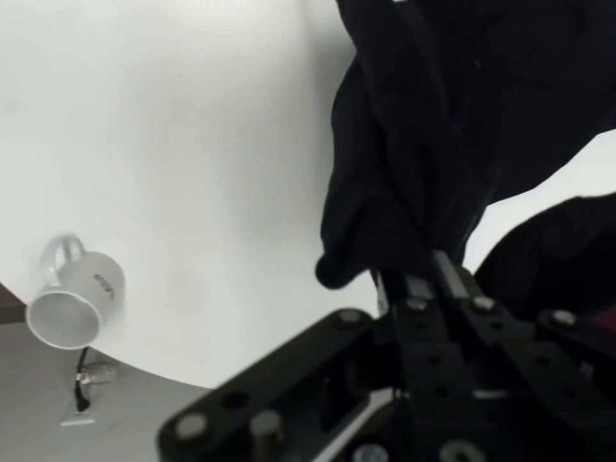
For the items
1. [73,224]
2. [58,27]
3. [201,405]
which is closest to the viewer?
[201,405]

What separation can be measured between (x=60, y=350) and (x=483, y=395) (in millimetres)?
1384

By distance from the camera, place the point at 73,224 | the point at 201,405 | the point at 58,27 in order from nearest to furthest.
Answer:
the point at 201,405 < the point at 58,27 < the point at 73,224

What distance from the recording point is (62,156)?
1.876 feet

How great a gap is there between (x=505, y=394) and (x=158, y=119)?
20.99 inches

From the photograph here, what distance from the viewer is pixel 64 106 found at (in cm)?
54.9

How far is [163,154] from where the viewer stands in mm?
575

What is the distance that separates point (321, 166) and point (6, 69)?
1.181 feet

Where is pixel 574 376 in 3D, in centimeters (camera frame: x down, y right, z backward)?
(2.9, 5.3, -9.1)

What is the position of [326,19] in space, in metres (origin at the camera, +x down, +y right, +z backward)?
(-0.232, 0.021, -0.517)

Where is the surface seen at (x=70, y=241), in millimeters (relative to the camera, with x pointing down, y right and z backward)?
(14, -301, -615)

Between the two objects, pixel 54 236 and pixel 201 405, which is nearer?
pixel 201 405

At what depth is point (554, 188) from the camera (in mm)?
606

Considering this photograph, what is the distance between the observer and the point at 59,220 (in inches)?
23.75

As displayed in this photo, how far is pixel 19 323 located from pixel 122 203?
1.049m

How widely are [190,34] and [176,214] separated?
21.4 cm

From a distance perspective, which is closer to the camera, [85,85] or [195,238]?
[85,85]

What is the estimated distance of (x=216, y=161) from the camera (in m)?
0.580

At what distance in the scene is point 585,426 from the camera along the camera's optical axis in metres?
0.076

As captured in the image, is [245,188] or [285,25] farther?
[245,188]

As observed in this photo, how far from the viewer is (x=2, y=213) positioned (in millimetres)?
596

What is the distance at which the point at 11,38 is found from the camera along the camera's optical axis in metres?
0.518

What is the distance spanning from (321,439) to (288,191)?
49.9cm
